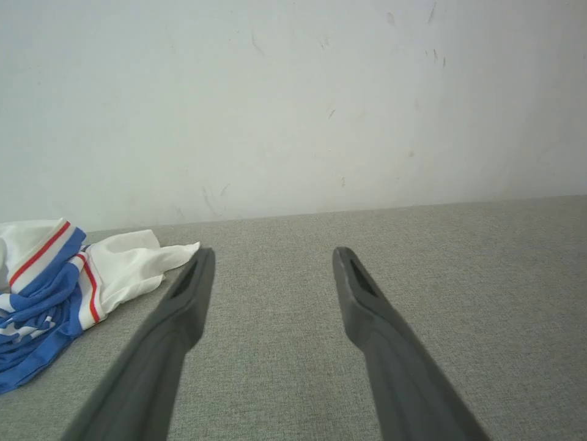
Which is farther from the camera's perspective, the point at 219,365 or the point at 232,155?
the point at 232,155

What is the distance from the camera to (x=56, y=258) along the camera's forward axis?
0.277 metres

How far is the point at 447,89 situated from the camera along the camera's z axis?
1.658 ft

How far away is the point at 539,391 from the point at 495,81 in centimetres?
48.8

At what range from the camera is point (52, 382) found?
23.0 centimetres

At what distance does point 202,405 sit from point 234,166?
40.6cm

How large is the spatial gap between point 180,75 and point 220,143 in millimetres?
122

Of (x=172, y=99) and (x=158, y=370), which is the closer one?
(x=158, y=370)

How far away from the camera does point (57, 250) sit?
281 mm

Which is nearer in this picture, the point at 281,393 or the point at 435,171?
the point at 281,393

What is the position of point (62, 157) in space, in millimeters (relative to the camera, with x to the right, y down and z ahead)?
(-402, -109, 509)

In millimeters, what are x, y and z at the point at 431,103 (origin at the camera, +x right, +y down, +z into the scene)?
(235, -199, 517)

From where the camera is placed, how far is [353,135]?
0.535 meters

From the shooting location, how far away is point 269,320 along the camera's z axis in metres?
0.273

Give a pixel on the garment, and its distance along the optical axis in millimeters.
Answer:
(24, 300), 248 millimeters

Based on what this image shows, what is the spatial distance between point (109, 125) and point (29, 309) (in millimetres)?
343

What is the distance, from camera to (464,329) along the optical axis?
0.259 m

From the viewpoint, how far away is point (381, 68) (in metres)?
0.481
